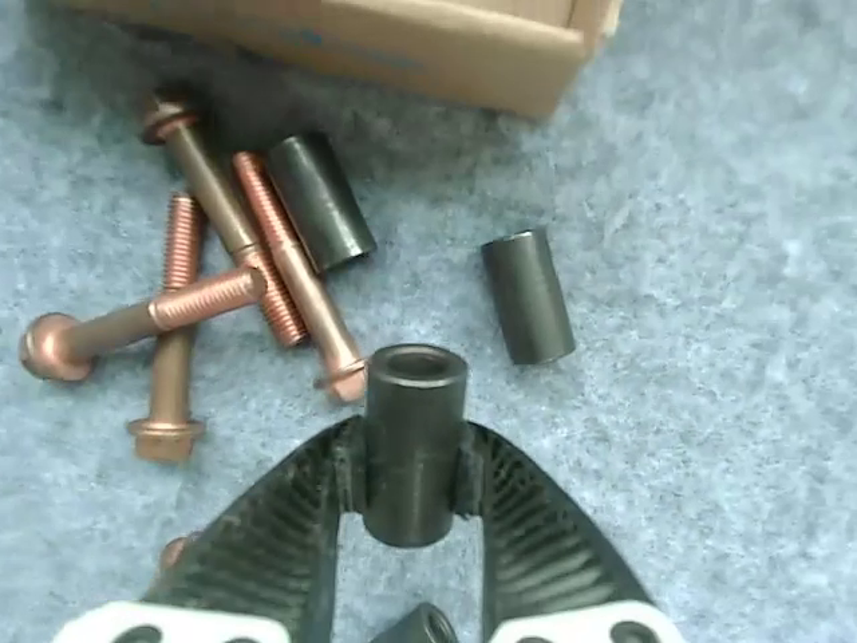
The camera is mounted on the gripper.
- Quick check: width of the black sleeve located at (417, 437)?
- Approx. 17 mm.
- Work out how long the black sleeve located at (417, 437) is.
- Approx. 38 mm.
